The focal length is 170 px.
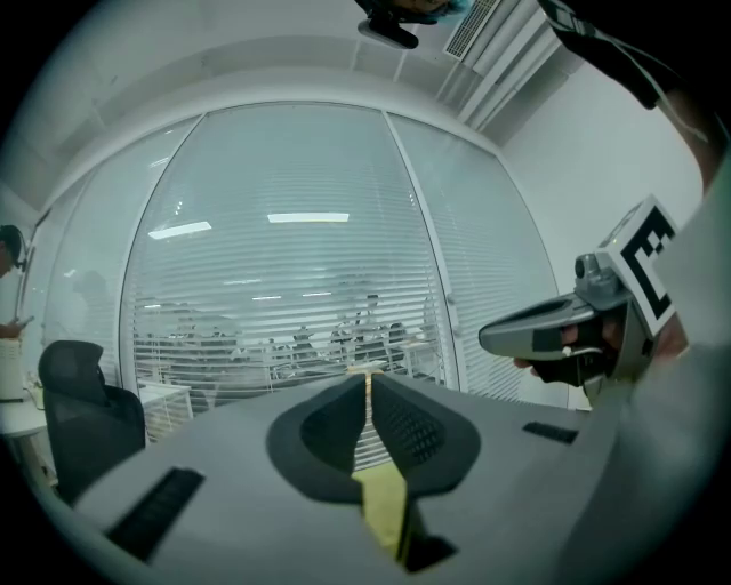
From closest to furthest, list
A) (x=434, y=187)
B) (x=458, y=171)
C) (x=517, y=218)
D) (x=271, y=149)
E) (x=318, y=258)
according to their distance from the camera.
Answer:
(x=318, y=258)
(x=271, y=149)
(x=434, y=187)
(x=458, y=171)
(x=517, y=218)

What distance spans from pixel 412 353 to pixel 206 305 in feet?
1.911

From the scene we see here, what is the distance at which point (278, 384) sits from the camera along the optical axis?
0.367m

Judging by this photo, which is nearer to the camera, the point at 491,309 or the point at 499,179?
the point at 491,309

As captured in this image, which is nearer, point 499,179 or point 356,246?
point 356,246

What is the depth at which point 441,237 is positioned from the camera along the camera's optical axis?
0.592 metres

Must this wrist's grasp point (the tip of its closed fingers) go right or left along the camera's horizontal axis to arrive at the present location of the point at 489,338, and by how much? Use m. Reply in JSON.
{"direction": "right", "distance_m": 0.094}

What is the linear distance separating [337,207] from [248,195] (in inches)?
11.65

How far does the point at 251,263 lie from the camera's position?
41.1 centimetres

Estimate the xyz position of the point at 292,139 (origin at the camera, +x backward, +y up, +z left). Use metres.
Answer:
(-0.546, 0.632, 0.303)

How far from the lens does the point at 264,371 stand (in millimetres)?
365

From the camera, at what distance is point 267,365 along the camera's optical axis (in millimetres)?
372

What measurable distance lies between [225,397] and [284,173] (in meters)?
0.707

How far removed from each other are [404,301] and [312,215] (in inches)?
15.02

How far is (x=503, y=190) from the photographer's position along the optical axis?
88.0 centimetres

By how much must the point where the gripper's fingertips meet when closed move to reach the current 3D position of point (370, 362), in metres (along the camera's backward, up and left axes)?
(-0.325, -0.135, -0.004)

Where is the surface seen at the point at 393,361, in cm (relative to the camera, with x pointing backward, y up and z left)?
(-45.0, -19.3, -7.5)

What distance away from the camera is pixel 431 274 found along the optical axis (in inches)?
21.30

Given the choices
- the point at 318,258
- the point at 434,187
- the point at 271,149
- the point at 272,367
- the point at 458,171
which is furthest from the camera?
the point at 458,171

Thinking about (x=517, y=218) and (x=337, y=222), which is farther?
(x=517, y=218)

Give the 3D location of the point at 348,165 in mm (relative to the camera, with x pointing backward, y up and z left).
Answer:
(-576, 489, 66)

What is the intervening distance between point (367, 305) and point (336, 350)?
0.143m

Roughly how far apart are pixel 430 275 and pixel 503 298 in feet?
1.256

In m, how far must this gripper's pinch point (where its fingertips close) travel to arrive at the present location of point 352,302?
0.353

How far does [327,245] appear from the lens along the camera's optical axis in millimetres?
478

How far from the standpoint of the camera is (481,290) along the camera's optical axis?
0.584 m

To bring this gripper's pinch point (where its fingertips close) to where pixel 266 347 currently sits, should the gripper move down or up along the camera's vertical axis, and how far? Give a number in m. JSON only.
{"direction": "down", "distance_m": 0.086}
